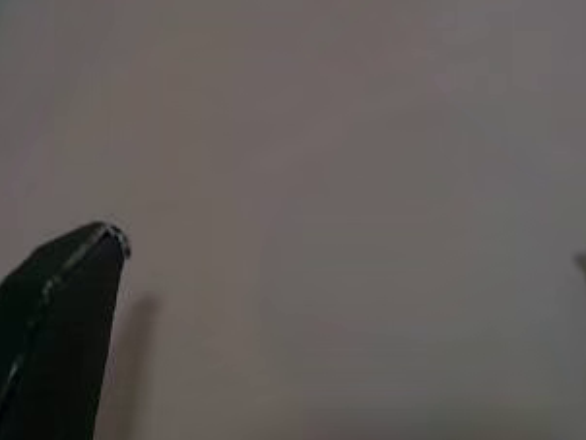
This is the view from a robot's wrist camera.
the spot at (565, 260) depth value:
0.14 meters
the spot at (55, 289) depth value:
0.09 meters
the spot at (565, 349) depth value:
0.13 meters
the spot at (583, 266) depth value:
0.14 meters
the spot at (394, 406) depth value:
0.13 meters
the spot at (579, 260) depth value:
0.14 meters
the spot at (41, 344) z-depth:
0.08 meters
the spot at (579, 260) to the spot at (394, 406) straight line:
0.04 meters
